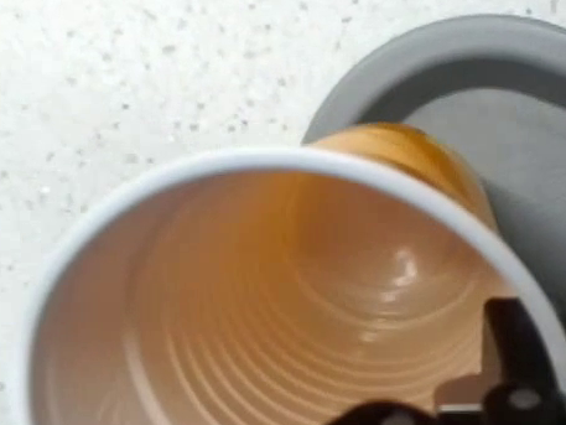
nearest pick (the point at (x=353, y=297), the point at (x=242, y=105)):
point at (x=353, y=297)
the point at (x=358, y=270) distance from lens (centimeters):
24.3
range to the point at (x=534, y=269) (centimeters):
27.0
